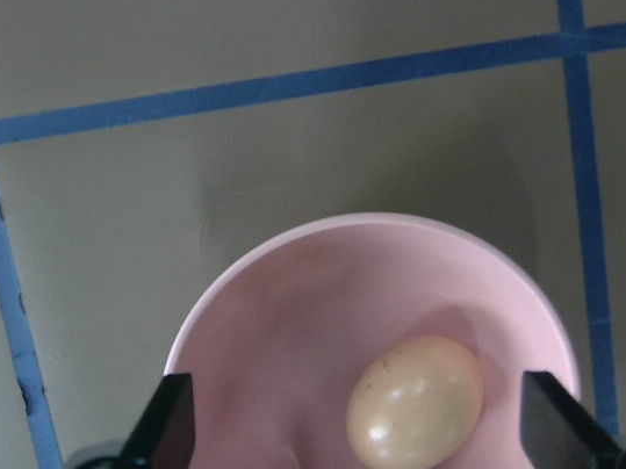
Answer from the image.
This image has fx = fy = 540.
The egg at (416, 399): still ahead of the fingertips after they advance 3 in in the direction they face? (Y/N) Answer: N.
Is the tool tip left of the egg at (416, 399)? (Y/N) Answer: Y.
